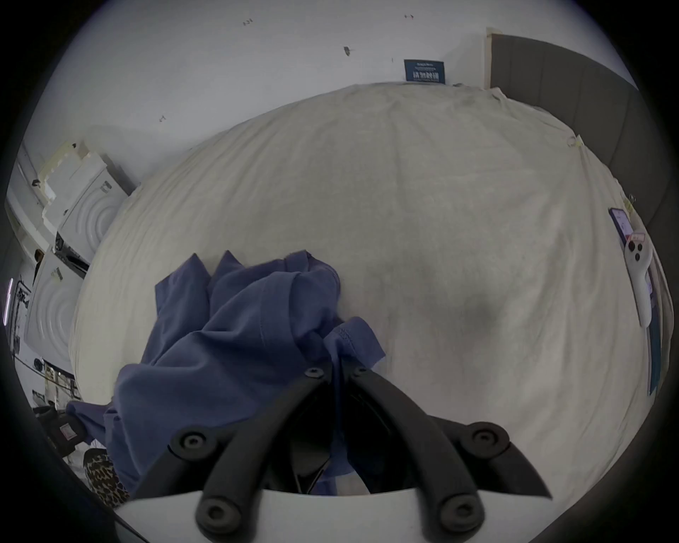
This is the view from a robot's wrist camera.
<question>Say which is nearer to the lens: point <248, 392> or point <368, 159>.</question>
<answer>point <248, 392></answer>
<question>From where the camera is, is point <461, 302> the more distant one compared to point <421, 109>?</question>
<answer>No</answer>
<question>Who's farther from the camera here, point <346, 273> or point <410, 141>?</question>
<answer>point <410, 141></answer>
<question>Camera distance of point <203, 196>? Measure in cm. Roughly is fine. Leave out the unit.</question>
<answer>29</answer>
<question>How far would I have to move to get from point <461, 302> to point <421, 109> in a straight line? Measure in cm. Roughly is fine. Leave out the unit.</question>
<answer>41</answer>
